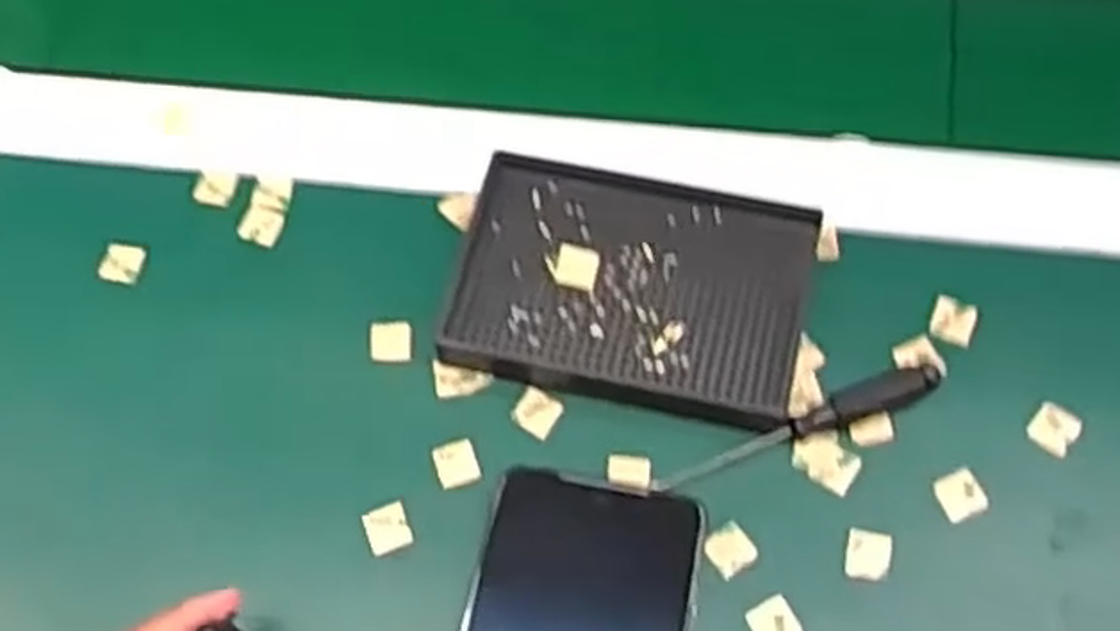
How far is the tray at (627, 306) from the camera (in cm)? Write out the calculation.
Edge pixels: (460, 260), (800, 323)
Real size across the line of sight ≈ 13.7 cm
Size in the image = √((800 - 460)² + (323 - 260)²) = 346 px
Focal length ≈ 1190 px
Depth = focal length · real size / size in the image = 1190 · 13.7 / 346 = 47.1 cm
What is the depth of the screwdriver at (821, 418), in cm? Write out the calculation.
Edge pixels: (652, 485), (939, 383)
Real size across the line of sight ≈ 11.4 cm
Size in the image = √((939 - 652)² + (485 - 383)²) = 305 px
Depth = focal length · real size / size in the image = 1190 · 11.4 / 305 = 44.5 cm
